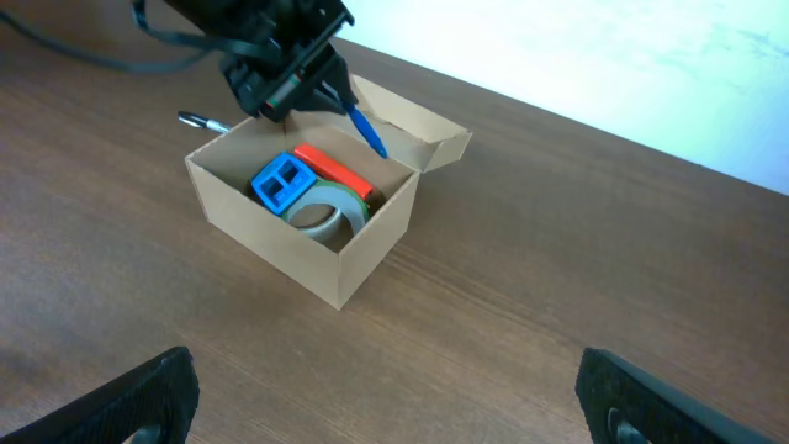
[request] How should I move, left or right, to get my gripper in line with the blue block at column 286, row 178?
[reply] left
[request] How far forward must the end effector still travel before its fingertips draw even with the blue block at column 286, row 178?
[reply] 317 mm
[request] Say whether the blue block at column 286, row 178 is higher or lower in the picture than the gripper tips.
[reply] higher
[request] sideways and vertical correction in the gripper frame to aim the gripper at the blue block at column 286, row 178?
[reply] left 109 mm; down 59 mm
